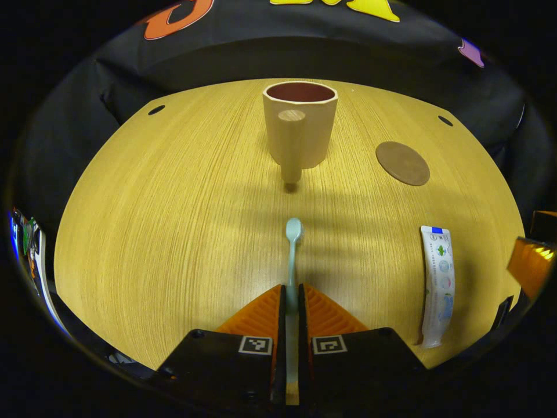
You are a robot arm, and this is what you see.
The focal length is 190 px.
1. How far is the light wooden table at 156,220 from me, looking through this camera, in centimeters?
I'd say 18.8 cm.
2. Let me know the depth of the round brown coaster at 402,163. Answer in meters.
0.216 m from the camera.
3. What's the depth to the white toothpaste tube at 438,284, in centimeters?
Looks like 11.9 cm.
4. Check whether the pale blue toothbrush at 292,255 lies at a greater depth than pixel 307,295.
yes
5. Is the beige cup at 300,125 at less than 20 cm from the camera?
yes
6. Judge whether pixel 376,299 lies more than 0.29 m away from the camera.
no
